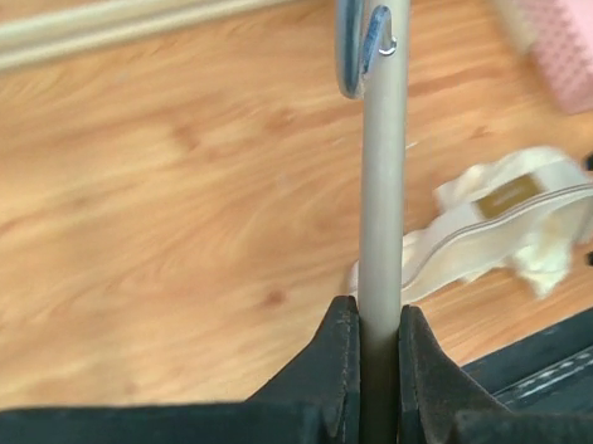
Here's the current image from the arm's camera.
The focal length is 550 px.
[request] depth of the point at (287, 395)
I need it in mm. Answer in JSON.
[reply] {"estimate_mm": 85}
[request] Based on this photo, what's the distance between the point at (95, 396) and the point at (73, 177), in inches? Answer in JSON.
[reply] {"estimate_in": 7.2}
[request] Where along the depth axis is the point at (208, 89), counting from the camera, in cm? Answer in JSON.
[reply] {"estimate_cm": 52.9}
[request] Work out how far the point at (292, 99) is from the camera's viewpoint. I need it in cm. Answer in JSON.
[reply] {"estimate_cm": 53.1}
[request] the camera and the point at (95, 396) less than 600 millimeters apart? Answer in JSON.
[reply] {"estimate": true}
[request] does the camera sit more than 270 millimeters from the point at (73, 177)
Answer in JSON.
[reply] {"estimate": true}
